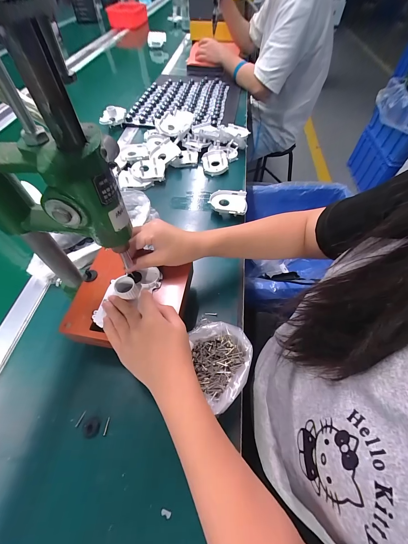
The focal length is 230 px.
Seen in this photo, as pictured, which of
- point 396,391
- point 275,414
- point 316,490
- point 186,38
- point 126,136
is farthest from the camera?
point 186,38

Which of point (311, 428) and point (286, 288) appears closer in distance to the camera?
point (311, 428)

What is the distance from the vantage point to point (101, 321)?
0.30m

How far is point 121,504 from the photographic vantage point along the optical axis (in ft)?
0.84

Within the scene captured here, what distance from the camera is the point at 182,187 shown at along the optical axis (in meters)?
0.57

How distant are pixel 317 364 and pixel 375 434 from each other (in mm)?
78

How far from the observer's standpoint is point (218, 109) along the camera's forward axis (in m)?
0.76

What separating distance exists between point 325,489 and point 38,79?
37.4 cm

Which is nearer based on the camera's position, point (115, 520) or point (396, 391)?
point (396, 391)

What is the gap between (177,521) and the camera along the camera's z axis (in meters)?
0.25

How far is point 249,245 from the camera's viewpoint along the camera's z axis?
0.36m

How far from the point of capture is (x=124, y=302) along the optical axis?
0.31m

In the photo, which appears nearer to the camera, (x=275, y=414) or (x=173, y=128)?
(x=275, y=414)

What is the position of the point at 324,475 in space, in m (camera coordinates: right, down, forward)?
(0.106, 0.179, 0.202)

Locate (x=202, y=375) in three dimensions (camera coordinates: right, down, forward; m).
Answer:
(-0.002, 0.140, 0.309)

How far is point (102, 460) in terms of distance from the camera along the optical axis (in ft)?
0.91

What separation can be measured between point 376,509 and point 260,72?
1075 mm

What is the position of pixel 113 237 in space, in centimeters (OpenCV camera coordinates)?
(-9.4, -3.6, 23.9)

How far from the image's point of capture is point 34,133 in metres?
0.17

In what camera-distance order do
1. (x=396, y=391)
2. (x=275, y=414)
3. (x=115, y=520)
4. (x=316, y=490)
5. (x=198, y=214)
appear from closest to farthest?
1. (x=396, y=391)
2. (x=316, y=490)
3. (x=115, y=520)
4. (x=275, y=414)
5. (x=198, y=214)

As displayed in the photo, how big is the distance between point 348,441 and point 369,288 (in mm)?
134

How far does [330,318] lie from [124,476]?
30.0cm

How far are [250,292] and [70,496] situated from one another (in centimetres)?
47.3
